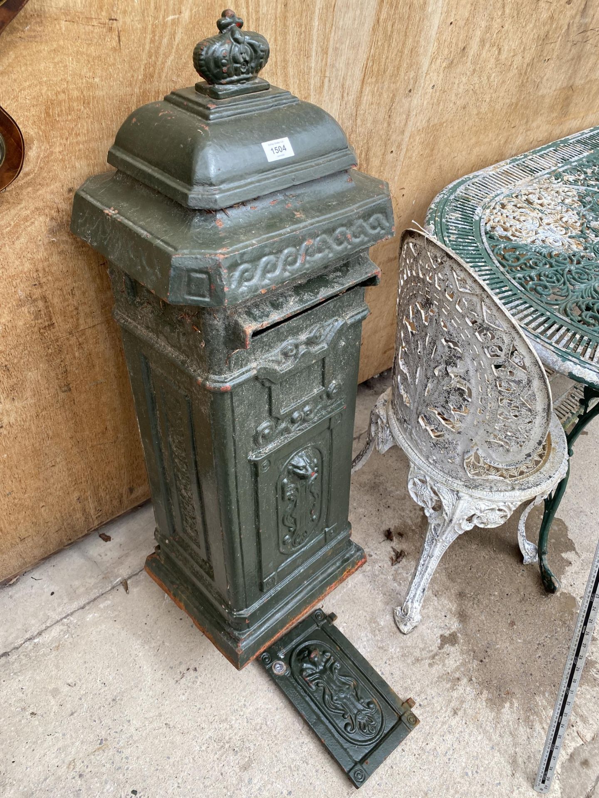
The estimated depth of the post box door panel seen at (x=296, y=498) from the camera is 4.6 ft.
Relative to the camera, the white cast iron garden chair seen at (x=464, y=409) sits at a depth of 4.5 ft.
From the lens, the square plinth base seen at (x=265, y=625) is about 4.9 ft away.
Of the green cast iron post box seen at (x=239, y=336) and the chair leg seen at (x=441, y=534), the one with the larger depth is the chair leg.
